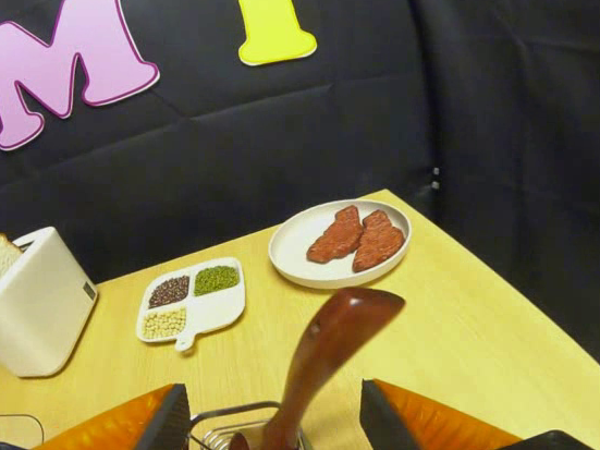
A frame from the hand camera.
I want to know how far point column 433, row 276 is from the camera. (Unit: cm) 38.9 centimetres
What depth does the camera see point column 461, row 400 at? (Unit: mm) 238 millimetres
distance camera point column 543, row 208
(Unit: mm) 607 millimetres
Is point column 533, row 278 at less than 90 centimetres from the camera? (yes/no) yes
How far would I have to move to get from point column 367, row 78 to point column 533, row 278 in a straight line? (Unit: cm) 63.9 centimetres
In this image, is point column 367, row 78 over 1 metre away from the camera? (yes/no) no
